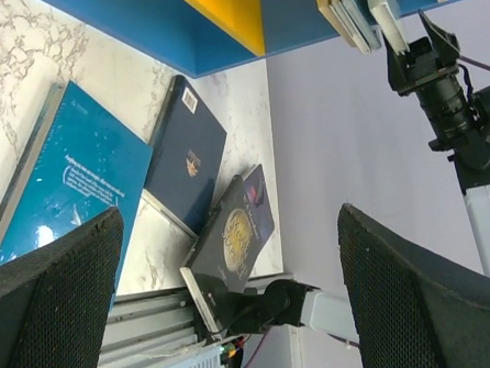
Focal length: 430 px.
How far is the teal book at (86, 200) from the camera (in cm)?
49.4
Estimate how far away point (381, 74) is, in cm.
94.8
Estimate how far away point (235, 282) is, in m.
0.685
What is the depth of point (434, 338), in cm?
7.7
